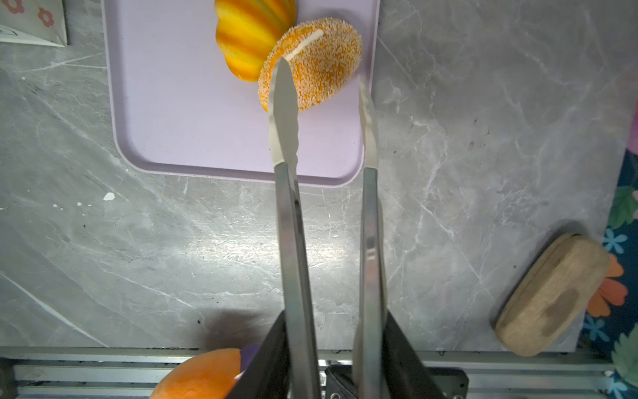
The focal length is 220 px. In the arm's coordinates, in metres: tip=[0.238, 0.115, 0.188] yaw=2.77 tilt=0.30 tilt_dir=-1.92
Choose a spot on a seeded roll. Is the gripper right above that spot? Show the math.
Seeded roll: at (317, 66)
Spot straight below the gripper: (332, 210)
Error right in the image ≈ -0.013 m
Error up in the image ≈ 0.135 m
Image right, in the arm's axes = (cos(yaw), sin(yaw)) = (cos(2.77), sin(2.77)) = (-0.932, 0.363)
Image up, in the arm's axes = (-sin(yaw), cos(yaw)) = (-0.363, -0.932)
Move = error right * image right + error up * image up = -0.013 * (-0.932, 0.363) + 0.135 * (-0.363, -0.932) = (-0.037, -0.131) m
New position = tip + move = (0.238, 0.115) + (-0.037, -0.131) = (0.201, -0.016) m
Length of the move = sqrt((-0.037)^2 + (-0.131)^2) = 0.136 m
Lined up (within 0.02 m)? 0.136 >= 0.02, so no
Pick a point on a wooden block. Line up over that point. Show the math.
Wooden block: at (548, 293)
Spot straight below the gripper: (332, 210)
Error right in the image ≈ 0.255 m
Error up in the image ≈ -0.092 m
Image right, in the arm's axes = (cos(yaw), sin(yaw)) = (cos(2.77), sin(2.77)) = (-0.932, 0.363)
Image up, in the arm's axes = (-sin(yaw), cos(yaw)) = (-0.363, -0.932)
Move = error right * image right + error up * image up = 0.255 * (-0.932, 0.363) + (-0.092) * (-0.363, -0.932) = (-0.204, 0.178) m
New position = tip + move = (0.238, 0.115) + (-0.204, 0.178) = (0.034, 0.293) m
Length of the move = sqrt((-0.204)^2 + 0.178^2) = 0.271 m
Already lined up (within 0.02 m)? 0.271 >= 0.02, so no
